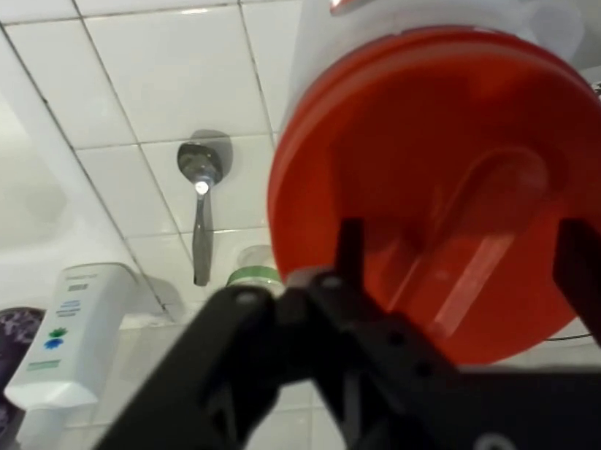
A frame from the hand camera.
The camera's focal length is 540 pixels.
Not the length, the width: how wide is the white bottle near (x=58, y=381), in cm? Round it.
7
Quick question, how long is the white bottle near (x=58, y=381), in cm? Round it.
14
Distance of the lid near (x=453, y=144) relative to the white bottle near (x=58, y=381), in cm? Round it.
45
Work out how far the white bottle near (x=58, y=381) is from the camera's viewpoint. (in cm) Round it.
45
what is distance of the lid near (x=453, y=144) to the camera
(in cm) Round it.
15
